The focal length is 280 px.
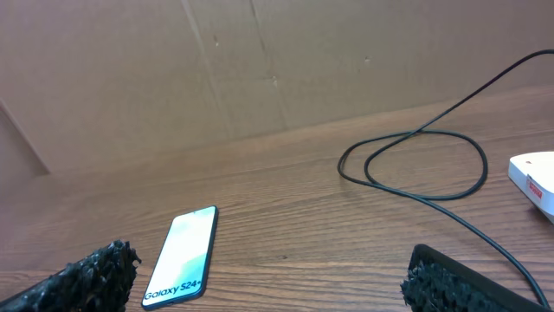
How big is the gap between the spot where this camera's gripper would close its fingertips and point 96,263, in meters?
0.05

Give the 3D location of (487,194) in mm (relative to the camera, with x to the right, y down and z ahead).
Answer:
(244, 45, 317)

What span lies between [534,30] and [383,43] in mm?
240

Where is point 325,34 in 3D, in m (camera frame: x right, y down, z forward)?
(0.098, -0.233, 0.542)

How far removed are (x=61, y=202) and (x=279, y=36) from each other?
0.64 m

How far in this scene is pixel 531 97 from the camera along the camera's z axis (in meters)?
0.47

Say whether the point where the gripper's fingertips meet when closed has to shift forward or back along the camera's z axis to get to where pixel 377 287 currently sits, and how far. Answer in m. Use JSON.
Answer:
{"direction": "forward", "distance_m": 0.166}

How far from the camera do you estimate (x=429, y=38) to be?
1.667ft

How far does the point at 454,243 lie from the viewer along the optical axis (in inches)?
10.86

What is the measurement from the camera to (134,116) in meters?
0.73

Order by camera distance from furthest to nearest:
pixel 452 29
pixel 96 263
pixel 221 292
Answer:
pixel 452 29 > pixel 221 292 > pixel 96 263

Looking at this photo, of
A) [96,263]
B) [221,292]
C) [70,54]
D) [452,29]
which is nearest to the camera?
[96,263]

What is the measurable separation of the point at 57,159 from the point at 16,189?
167 mm

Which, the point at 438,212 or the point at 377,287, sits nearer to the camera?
the point at 377,287

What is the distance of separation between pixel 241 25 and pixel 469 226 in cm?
51.4

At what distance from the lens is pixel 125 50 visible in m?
0.65

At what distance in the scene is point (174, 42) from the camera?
0.61 m

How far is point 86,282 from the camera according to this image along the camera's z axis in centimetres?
7.1

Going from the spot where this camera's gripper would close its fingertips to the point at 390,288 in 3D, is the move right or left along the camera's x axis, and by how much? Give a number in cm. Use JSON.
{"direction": "right", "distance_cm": 10.7}

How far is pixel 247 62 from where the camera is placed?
60.1cm

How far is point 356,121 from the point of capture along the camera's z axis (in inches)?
23.01

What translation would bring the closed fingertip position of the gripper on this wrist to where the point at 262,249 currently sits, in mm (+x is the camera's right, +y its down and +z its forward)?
(-14, 82, 252)

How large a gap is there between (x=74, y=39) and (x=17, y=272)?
511mm

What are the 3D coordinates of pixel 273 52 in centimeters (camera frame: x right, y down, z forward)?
(-0.1, -21.1, 57.9)

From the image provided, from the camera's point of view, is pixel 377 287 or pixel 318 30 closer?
pixel 377 287

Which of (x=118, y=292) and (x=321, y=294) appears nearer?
(x=118, y=292)

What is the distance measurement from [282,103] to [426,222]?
1.310ft
